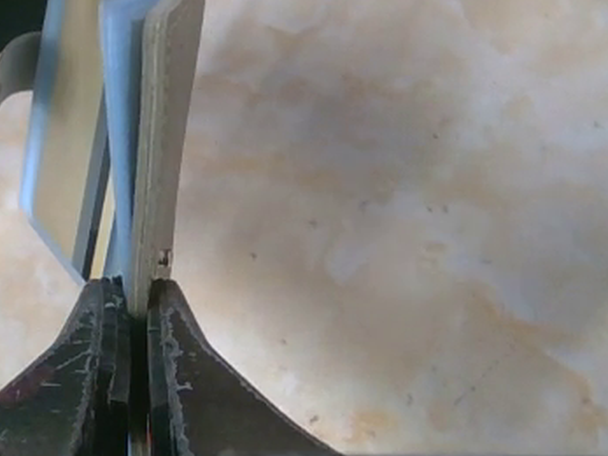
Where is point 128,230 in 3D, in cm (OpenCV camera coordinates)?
(-2.9, 0.0, 12.3)

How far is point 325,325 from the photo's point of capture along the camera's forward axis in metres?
0.26

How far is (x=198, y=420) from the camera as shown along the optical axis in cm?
8.1

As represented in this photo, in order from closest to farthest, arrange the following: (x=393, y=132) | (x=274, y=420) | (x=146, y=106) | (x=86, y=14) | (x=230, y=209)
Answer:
1. (x=274, y=420)
2. (x=146, y=106)
3. (x=86, y=14)
4. (x=393, y=132)
5. (x=230, y=209)

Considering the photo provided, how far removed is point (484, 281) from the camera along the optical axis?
24.0 cm

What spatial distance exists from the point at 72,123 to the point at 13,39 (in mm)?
66

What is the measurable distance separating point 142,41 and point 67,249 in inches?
4.58

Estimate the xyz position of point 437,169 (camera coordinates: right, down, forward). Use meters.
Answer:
(0.042, -0.020, 0.260)

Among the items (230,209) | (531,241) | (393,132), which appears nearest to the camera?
(531,241)

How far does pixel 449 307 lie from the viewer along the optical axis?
24.3cm

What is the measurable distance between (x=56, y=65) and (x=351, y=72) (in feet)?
0.38

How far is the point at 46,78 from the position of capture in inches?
8.81

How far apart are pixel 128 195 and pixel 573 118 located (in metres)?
0.17

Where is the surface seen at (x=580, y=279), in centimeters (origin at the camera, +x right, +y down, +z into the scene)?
(7.5, 1.4, 22.8)

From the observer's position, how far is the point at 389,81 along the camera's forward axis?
0.28 m

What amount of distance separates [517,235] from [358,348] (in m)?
0.06

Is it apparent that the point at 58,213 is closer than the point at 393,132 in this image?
Yes

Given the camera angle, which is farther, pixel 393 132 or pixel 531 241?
pixel 393 132

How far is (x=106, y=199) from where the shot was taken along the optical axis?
20.1 cm

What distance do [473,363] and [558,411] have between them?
0.03 meters

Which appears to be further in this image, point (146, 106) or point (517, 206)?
point (517, 206)

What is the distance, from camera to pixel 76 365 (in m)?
0.10

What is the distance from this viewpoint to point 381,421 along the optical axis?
9.47 inches
